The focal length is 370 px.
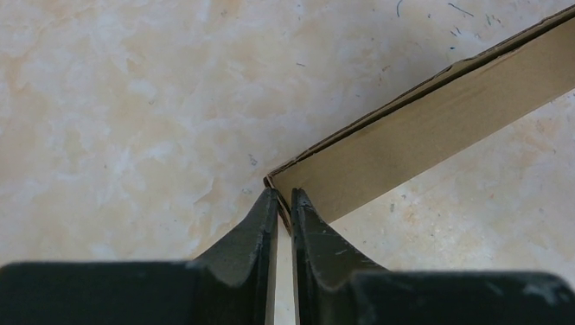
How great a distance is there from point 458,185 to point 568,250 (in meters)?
0.096

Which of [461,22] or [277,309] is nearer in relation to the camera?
[277,309]

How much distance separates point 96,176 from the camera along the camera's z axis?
0.297 metres

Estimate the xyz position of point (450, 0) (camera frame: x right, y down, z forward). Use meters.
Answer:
(0.145, -0.145, 0.328)

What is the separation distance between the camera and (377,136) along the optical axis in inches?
6.50

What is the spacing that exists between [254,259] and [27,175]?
0.296m

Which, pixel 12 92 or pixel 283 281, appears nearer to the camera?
pixel 283 281

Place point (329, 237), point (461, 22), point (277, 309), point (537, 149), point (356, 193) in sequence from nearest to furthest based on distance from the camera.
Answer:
point (329, 237) → point (356, 193) → point (277, 309) → point (537, 149) → point (461, 22)

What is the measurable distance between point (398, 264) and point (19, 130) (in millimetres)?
324

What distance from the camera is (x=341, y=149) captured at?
164 millimetres

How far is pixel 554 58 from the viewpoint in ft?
0.572

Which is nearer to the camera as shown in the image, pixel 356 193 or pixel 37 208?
pixel 356 193

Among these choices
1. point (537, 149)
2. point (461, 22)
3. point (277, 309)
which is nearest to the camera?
point (277, 309)

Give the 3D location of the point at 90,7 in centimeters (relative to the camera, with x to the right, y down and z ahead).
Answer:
(-17.5, -13.8, 32.3)

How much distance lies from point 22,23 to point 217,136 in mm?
204

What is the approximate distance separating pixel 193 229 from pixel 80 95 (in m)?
0.149

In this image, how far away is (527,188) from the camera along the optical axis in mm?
298

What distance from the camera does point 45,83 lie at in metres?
0.310

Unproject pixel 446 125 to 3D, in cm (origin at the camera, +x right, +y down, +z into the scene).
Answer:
(7.2, -1.7, 16.9)

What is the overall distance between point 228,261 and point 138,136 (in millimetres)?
252

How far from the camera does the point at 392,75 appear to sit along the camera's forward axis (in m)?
0.314

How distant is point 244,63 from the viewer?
0.315 meters

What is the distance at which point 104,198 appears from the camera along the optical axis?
294 mm
